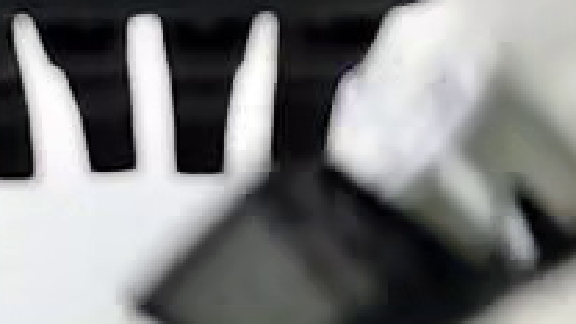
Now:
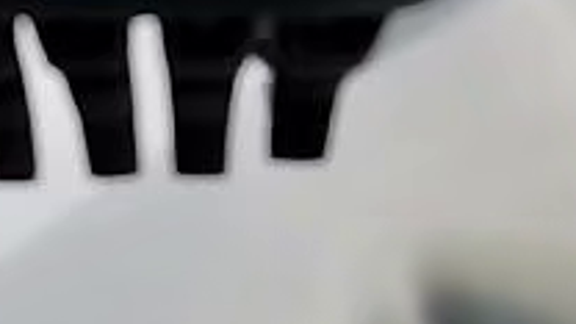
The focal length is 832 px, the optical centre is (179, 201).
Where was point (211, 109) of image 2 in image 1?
on the gripper
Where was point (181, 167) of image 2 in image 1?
on the gripper
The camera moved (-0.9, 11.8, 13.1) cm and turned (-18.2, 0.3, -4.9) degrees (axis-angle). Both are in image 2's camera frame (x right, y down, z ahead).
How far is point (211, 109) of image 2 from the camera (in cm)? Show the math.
Match in image 1: it moves with the camera, so can't triangulate
Depth by eye ≈ 13.0 cm
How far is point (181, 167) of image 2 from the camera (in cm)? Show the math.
Match in image 1: it moves with the camera, so can't triangulate
Depth by eye ≈ 14.6 cm
